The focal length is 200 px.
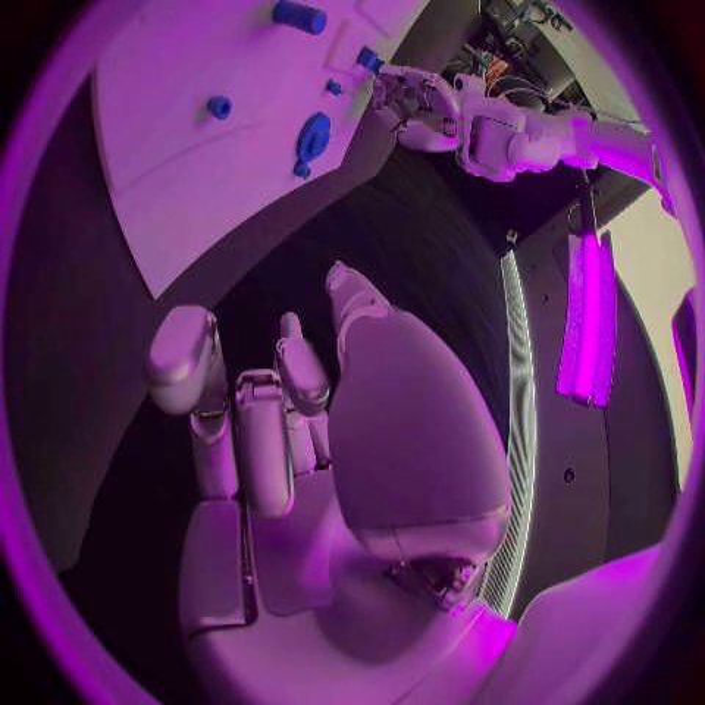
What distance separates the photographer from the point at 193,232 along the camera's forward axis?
0.503ft

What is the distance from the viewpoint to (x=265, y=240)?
1.040 ft

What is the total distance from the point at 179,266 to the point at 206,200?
6.3 cm

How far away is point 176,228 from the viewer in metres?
0.130

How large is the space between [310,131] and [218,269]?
19.3 cm

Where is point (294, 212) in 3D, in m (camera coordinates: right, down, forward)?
(-0.100, -0.219, 0.346)

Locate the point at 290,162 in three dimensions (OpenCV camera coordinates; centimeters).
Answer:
(-7.5, -20.6, 21.7)

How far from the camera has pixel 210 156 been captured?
11.4 centimetres

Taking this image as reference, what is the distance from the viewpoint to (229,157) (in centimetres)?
13.3

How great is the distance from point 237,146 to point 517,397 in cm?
195.8

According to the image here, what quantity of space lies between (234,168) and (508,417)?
75.78 inches

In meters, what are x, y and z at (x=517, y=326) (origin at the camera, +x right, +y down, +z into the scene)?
(1.691, -0.204, 1.528)

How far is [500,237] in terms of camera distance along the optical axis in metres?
1.996

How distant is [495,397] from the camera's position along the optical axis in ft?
4.051

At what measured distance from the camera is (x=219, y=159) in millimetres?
124

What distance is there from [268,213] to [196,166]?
0.172 m

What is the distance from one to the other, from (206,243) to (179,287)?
53 millimetres

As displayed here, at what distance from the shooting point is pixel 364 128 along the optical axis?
12.32 inches
